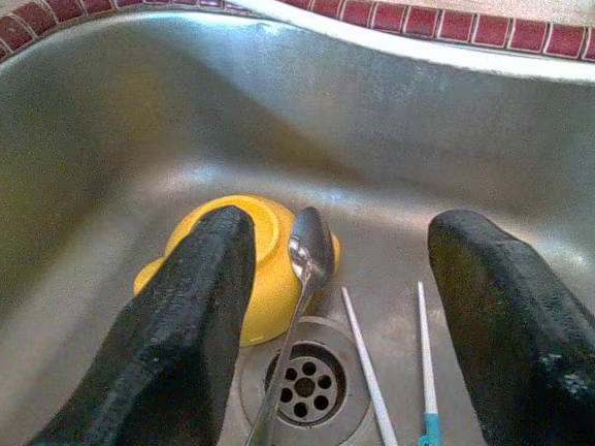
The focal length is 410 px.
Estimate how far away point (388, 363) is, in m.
0.252
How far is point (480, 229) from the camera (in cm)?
8.3
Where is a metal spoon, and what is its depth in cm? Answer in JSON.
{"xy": [309, 246], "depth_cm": 27.8}
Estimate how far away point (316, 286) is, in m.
0.273
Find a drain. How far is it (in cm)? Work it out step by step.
Pixel: (313, 382)
Opposite edges: (305, 425), (323, 347)
Apparent span = sqrt((323 - 305)^2 + (425 - 347)^2) = 80 px
Real span: about 4.6 cm
Depth = focal length * real span / apparent span = 410 * 4.6 / 80 = 23.6 cm
